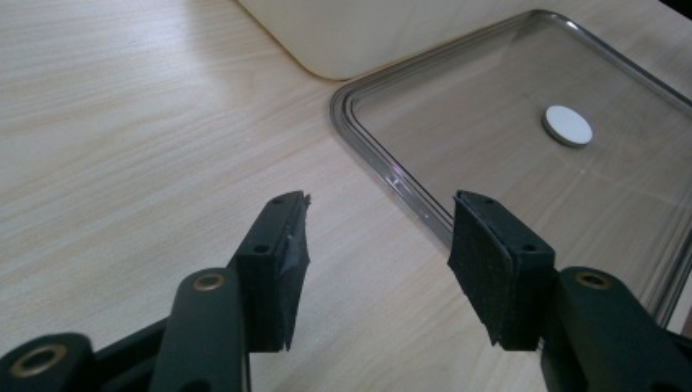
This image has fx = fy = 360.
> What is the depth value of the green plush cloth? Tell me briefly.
I don't see a green plush cloth.
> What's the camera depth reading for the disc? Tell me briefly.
Along the camera's viewing axis, the disc is 24.8 cm out.
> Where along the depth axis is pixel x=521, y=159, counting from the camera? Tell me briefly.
Measured from the camera, pixel x=521, y=159 is 22.6 cm away.
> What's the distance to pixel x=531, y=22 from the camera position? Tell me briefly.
The estimated depth of pixel x=531, y=22 from the camera is 34.3 cm.
